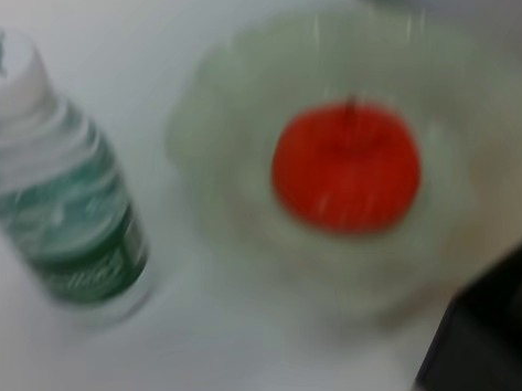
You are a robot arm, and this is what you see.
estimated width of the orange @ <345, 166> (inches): 3
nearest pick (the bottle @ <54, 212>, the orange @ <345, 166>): bottle
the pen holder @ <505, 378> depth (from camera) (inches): 10
